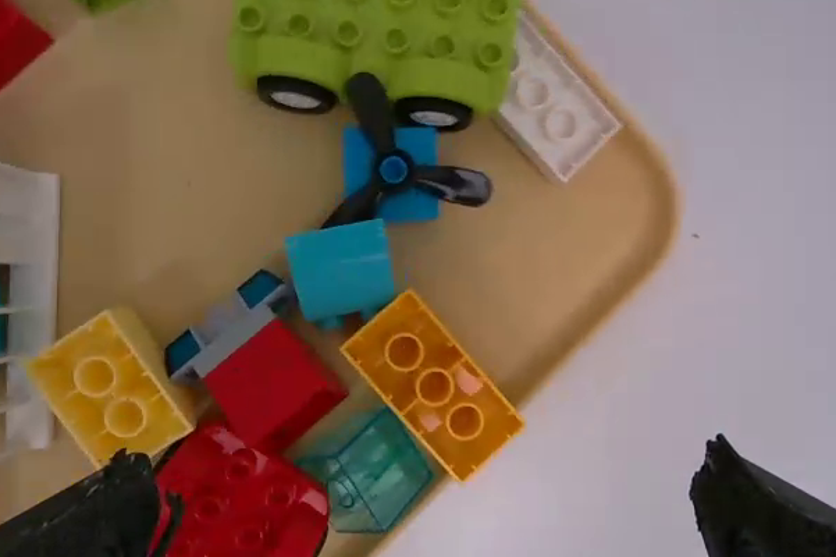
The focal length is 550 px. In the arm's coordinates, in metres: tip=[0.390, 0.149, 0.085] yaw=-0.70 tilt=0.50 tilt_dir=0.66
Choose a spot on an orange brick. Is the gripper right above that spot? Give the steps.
Orange brick: at (434, 383)
Where the gripper would land: (388, 397)
Offset right in the image ≈ 0.016 m
Offset up in the image ≈ 0.004 m
Image right, in the arm's axes = (cos(yaw), sin(yaw)) = (cos(-0.70), sin(-0.70)) = (0.765, -0.644)
Image up, in the arm's axes = (-sin(yaw), cos(yaw)) = (0.644, 0.765)
Move = offset right · image right + offset up · image up = 0.016 · (0.765, -0.644) + 0.004 · (0.644, 0.765) = (0.015, -0.007) m
Goal = tip + move = (0.390, 0.149) + (0.015, -0.007) = (0.405, 0.142) m
Length of the move = √(0.015² + (-0.007)²) = 0.017 m
Lined up (within 0.02 m)? 0.017 < 0.02, so yes
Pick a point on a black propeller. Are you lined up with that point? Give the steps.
Black propeller: at (392, 169)
Where the gripper would land: (388, 397)
Offset right in the image ≈ 0.002 m
Offset up in the image ≈ 0.076 m
Image right, in the arm's axes = (cos(yaw), sin(yaw)) = (cos(-0.70), sin(-0.70)) = (0.765, -0.644)
Image up, in the arm's axes = (-sin(yaw), cos(yaw)) = (0.644, 0.765)
Move = offset right · image right + offset up · image up = 0.002 · (0.765, -0.644) + 0.076 · (0.644, 0.765) = (0.050, 0.057) m
Goal = tip + move = (0.390, 0.149) + (0.050, 0.057) = (0.440, 0.206) m
Length of the move = √(0.050² + 0.057²) = 0.076 m
Lined up (within 0.02 m)? 0.076 ≥ 0.02, so no
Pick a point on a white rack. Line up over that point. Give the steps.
White rack: at (38, 304)
Where the gripper would land: (388, 397)
Offset right in the image ≈ -0.121 m
Offset up in the image ≈ 0.032 m
Image right, in the arm's axes = (cos(yaw), sin(yaw)) = (cos(-0.70), sin(-0.70)) = (0.765, -0.644)
Image up, in the arm's axes = (-sin(yaw), cos(yaw)) = (0.644, 0.765)
Move = offset right · image right + offset up · image up = -0.121 · (0.765, -0.644) + 0.032 · (0.644, 0.765) = (-0.072, 0.102) m
Goal = tip + move = (0.390, 0.149) + (-0.072, 0.102) = (0.318, 0.251) m
Length of the move = √((-0.072)² + 0.102²) = 0.125 m
Lined up to begin with (within 0.02 m)? 0.125 ≥ 0.02, so no
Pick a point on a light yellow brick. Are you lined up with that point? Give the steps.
Light yellow brick: at (109, 390)
Where the gripper would land: (388, 397)
Offset right in the image ≈ -0.091 m
Offset up in the image ≈ 0.003 m
Image right, in the arm's axes = (cos(yaw), sin(yaw)) = (cos(-0.70), sin(-0.70)) = (0.765, -0.644)
Image up, in the arm's axes = (-sin(yaw), cos(yaw)) = (0.644, 0.765)
Move = offset right · image right + offset up · image up = -0.091 · (0.765, -0.644) + 0.003 · (0.644, 0.765) = (-0.068, 0.061) m
Goal = tip + move = (0.390, 0.149) + (-0.068, 0.061) = (0.322, 0.210) m
Length of the move = √((-0.068)² + 0.061²) = 0.091 m
Lined up (within 0.02 m)? 0.091 ≥ 0.02, so no
